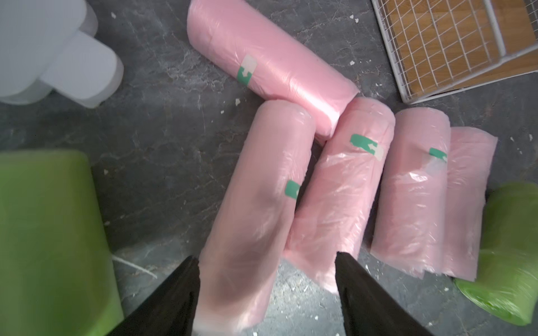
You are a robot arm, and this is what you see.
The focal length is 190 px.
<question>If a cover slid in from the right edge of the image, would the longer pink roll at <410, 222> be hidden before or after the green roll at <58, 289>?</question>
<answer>before</answer>
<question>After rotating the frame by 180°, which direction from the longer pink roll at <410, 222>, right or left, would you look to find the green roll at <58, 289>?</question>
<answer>right</answer>
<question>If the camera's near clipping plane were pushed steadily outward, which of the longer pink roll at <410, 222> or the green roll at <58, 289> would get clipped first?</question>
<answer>the green roll</answer>
